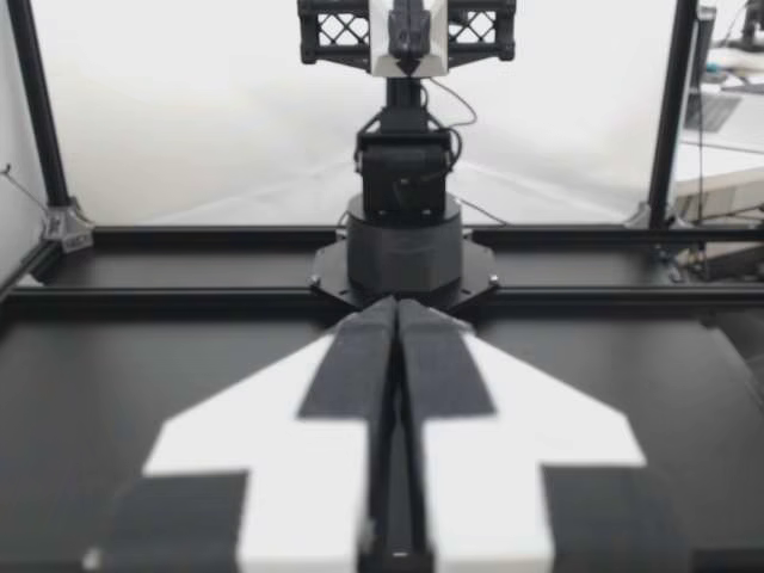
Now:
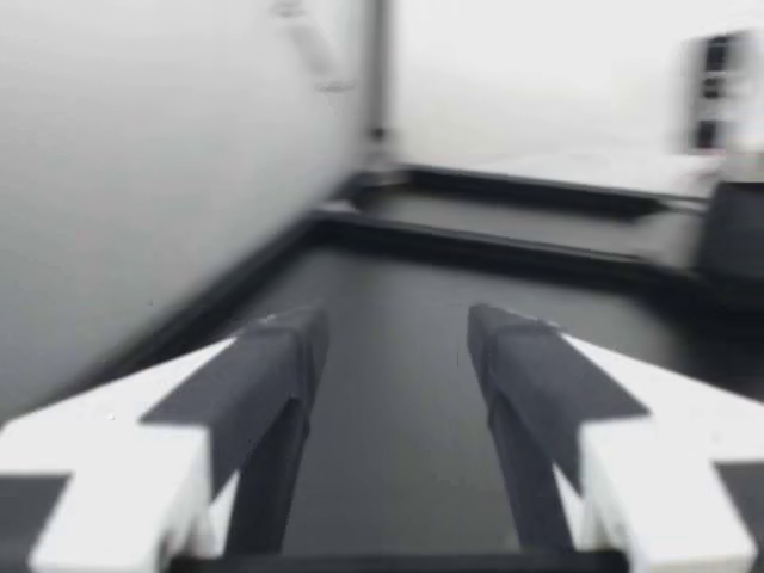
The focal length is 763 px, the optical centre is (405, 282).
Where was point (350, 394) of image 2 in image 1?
[57, 460]
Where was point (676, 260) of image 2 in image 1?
[336, 286]
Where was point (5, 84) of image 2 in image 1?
out of view
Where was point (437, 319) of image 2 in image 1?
[136, 374]
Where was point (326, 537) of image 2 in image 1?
out of view
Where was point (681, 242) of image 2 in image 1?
[342, 269]
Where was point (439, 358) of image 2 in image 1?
[139, 410]
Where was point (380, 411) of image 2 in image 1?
[86, 469]
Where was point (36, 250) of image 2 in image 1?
out of view
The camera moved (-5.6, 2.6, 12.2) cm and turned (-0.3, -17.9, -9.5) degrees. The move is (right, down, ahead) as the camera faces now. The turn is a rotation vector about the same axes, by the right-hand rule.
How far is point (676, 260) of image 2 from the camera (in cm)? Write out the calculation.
In image 1: (336, 286)
Lens distortion: small
With the camera's turn undone = (336, 286) rotated by (0.3, 17.9, 9.5) degrees = (577, 291)
Shift in x = 577 - 676 = -99 px
Pixels from centre = 577 - 405 = 172 px
Depth = (focal length * move right - pixels from centre * move ahead) / shift = (763 * (-5.6) - 172 * 12.2) / (-99) = (-4272.8 - 2098.4) / (-99) = -6371.2 / (-99) = 64.4 cm
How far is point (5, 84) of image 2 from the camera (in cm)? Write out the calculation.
In image 1: out of view, so can't triangulate
Estimated depth: about 39.9 cm
